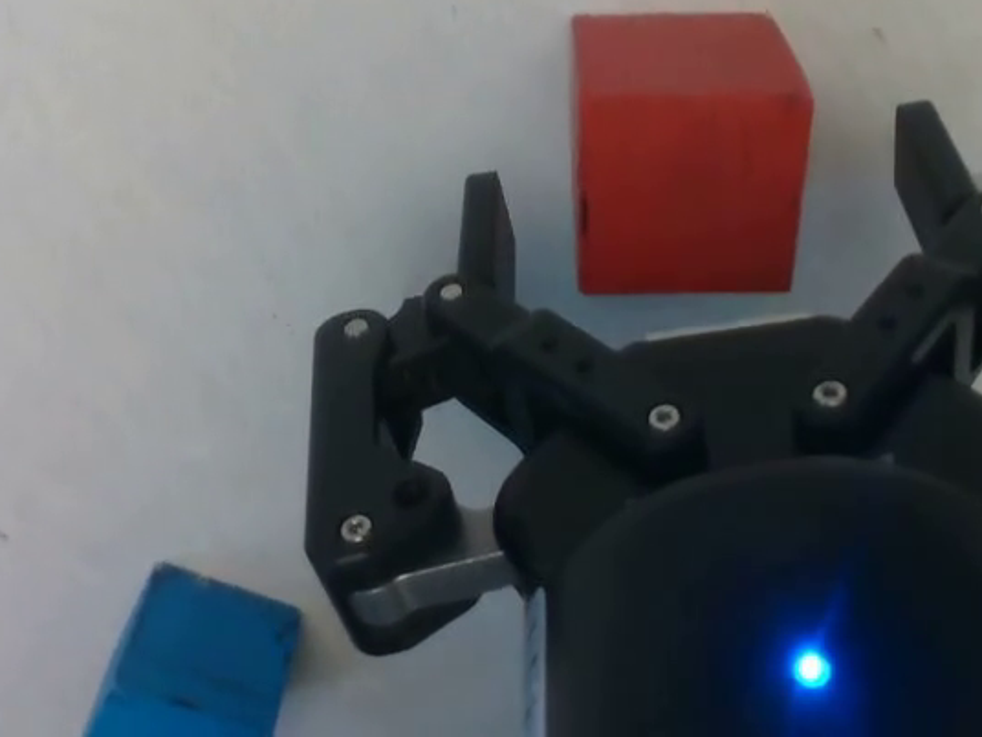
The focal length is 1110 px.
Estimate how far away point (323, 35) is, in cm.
27.2
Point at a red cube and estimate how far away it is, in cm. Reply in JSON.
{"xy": [689, 145], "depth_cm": 23.5}
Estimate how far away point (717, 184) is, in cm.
24.0
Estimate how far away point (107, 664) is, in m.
0.390
